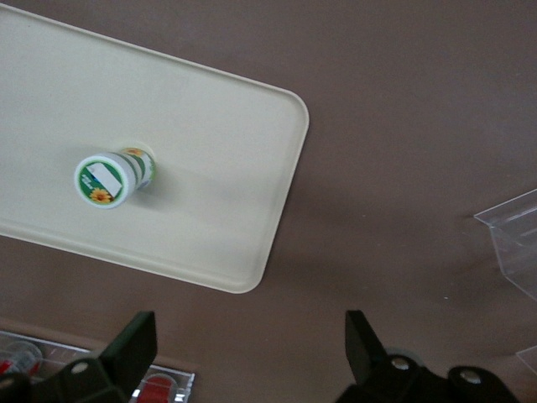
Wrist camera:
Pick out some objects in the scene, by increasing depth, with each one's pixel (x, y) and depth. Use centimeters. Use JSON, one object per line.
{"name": "white green plastic bottle", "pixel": [106, 180], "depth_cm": 31.9}
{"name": "beige tray", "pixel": [226, 147], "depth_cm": 39.3}
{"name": "clear plastic container", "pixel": [512, 223], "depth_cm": 42.4}
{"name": "clear plastic container", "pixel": [54, 355], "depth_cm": 47.1}

